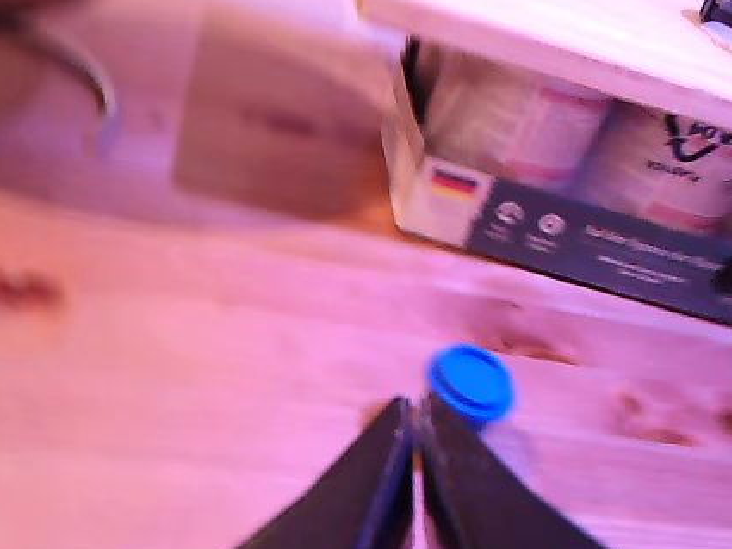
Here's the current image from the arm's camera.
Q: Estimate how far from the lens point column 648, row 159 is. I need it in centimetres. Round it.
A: About 45 centimetres from the camera.
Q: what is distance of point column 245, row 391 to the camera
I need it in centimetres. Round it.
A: Close to 33 centimetres.
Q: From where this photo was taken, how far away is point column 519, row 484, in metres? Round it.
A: Somewhere near 0.10 metres.
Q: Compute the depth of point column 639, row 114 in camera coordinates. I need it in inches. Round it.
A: Estimated at 18 inches.
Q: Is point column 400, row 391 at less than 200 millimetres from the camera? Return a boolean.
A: False
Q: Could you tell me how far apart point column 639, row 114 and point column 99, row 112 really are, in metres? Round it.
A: I get 0.32 metres.
